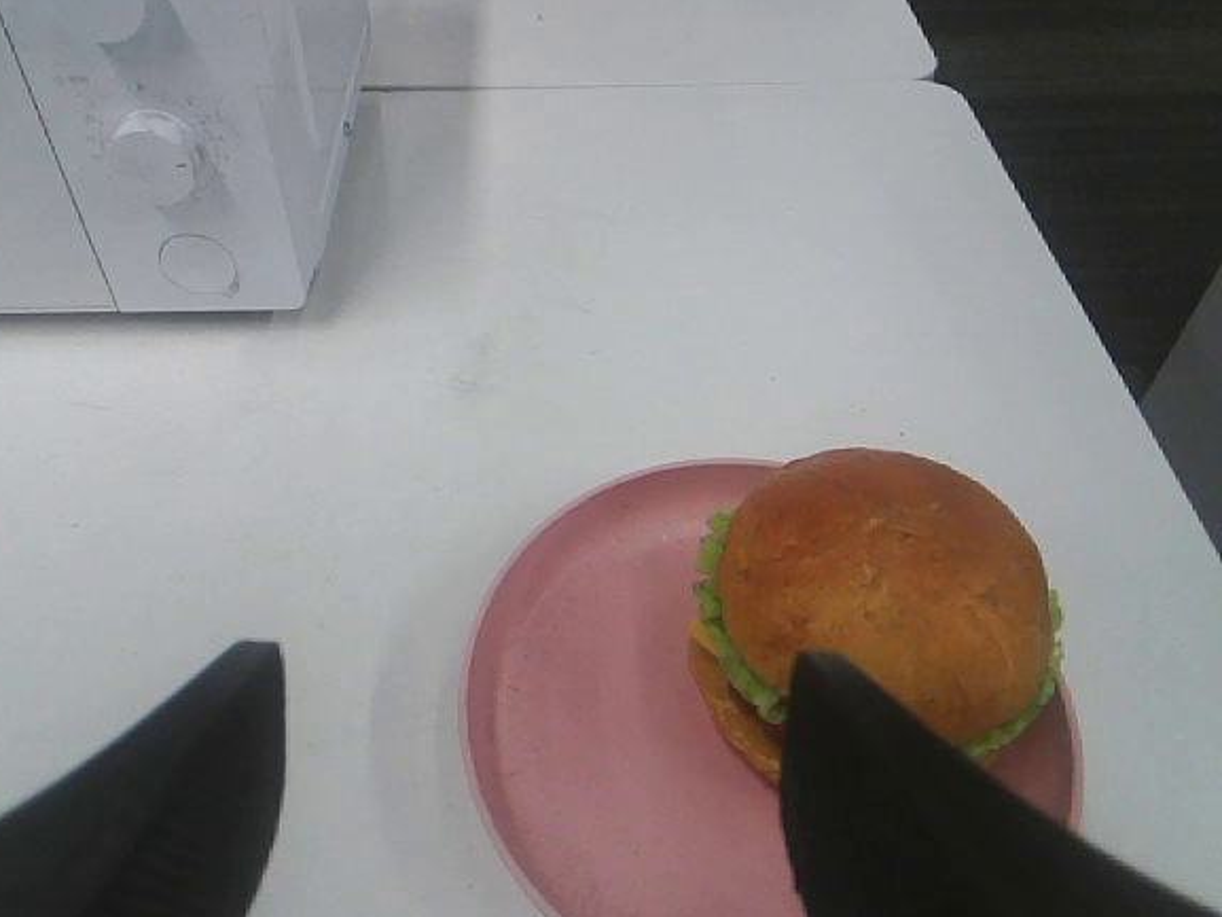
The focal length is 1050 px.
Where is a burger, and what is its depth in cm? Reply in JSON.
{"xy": [877, 587], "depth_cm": 31.1}
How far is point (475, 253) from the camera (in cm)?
58.2
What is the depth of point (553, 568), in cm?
43.2
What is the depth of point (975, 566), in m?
0.313
